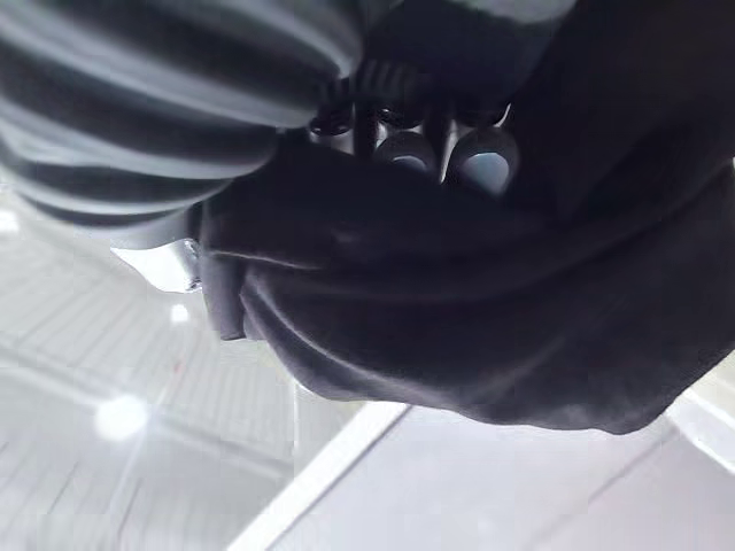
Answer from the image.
how far is point (x=419, y=165) from point (x=64, y=68) in real life
A rough figure will do. Reply in plain English.
The distance separating point (x=64, y=68) and point (x=419, y=165) is roughly 53 mm.
how far away is point (x=698, y=102) from the camera in this shot
A rough figure will do. Reply in plain English.
From where the picture was taken, point (x=698, y=102) is about 111 mm away.
Please give distance of point (x=530, y=162) from point (x=672, y=216). A rough figure will do. Reply in plain English.
Between point (x=530, y=162) and point (x=672, y=216), the distance is 34 mm.
Point (x=719, y=248) closer than 50 mm to the lens? Reply YES or NO.
NO
How far does the camera sit from point (x=678, y=72)? A rough figure will do. Reply in plain English.
The camera sees point (x=678, y=72) at a depth of 110 mm.
